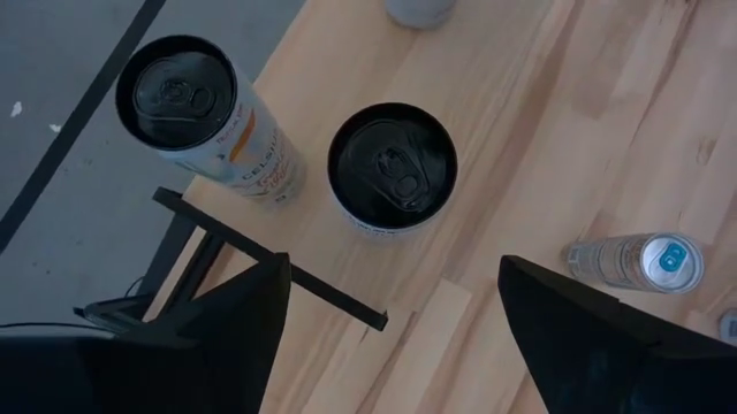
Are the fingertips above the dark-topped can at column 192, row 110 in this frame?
No.
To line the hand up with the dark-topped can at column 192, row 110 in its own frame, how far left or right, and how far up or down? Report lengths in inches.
Go 3.5 in left and 1.6 in up.
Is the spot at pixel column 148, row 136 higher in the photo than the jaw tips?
Yes.
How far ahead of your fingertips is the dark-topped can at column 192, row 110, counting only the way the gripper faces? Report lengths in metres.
Approximately 0.071 m.
